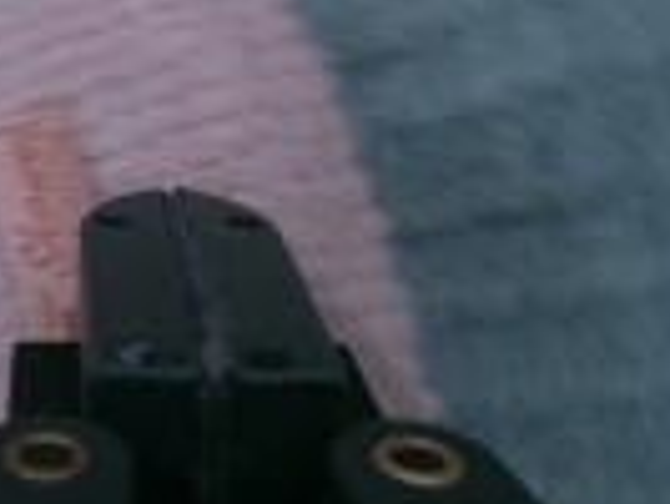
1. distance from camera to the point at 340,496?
7.2 centimetres
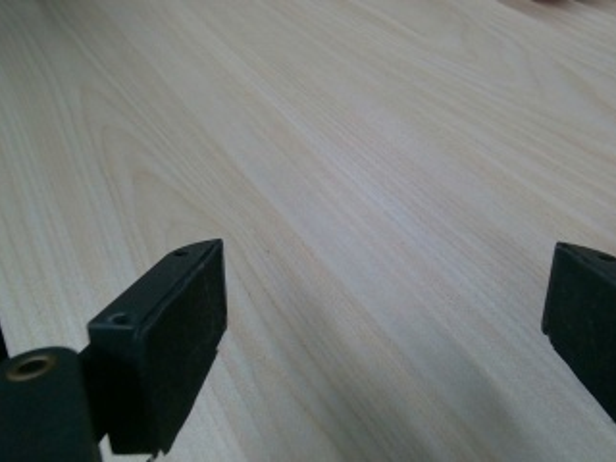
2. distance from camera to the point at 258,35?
23.9 centimetres
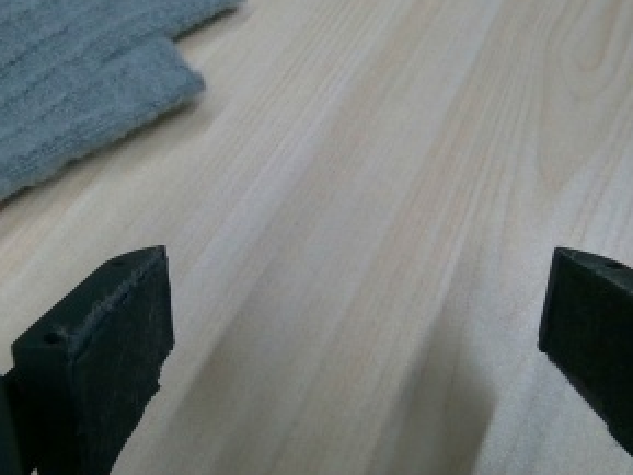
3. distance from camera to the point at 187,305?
12.0 centimetres
